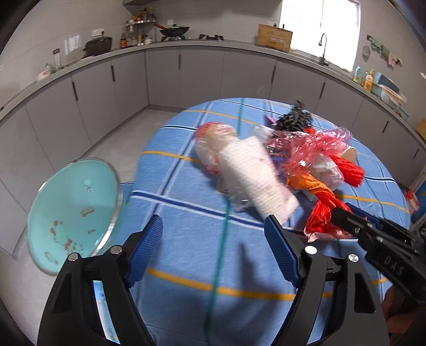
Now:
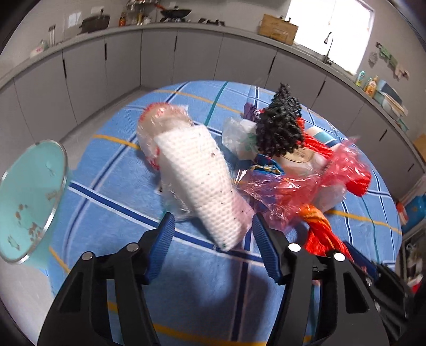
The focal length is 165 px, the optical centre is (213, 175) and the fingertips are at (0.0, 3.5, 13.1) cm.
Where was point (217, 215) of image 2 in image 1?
[267, 203]
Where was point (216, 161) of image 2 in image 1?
[265, 164]
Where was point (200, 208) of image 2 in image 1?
[254, 199]
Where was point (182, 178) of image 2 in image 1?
[241, 179]
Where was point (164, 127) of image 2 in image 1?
[222, 142]
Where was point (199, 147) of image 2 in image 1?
[251, 155]
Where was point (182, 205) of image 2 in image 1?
[244, 198]
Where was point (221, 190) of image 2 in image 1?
[269, 185]
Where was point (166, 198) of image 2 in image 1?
[231, 195]
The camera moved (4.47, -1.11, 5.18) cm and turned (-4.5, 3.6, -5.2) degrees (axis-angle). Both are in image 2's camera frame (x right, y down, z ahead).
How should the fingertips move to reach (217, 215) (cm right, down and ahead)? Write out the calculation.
Match in image 1: (267, 203)
Lens distortion: too large to triangulate
Depth ≈ 12.1 cm
Right of the camera = (x - centre x) × depth / focal length = (217 - 213) × 12.1 / 165 = 0.3 cm
Down from the camera = (y - centre y) × depth / focal length = (215 - 175) × 12.1 / 165 = 2.9 cm
From the fingertips = (right, down, depth) - fingertips = (0.3, 2.9, 12.1) - (0.0, 3.5, 13.1) = (0.3, -0.6, -1.0) cm
Between the fingers? yes
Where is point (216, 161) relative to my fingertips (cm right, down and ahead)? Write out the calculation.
Match in image 1: (265, 164)
Lens distortion: small
With the camera's turn undone = (265, 164) rotated by (4.5, -3.6, 5.2) degrees = (255, 155)
Parallax in x = 255 - 216 = 39 px
Pixels from centre = 255 - 213 = 42 px
Depth = (focal length × move right - pixels from centre × move ahead) / parallax = (165 × 4.47 - 42 × 5.18) / 39 = (737.55 - 217.56) / 39 = 519.99 / 39 = 13.3 cm
Right of the camera = (x - centre x) × depth / focal length = (216 - 213) × 13.3 / 165 = 0.2 cm
Down from the camera = (y - centre y) × depth / focal length = (161 - 175) × 13.3 / 165 = -1.1 cm
From the fingertips = (right, down, depth) - fingertips = (0.2, -1.1, 13.3) - (0.0, 3.5, 13.1) = (0.2, -4.6, 0.2) cm
Between the fingers? no
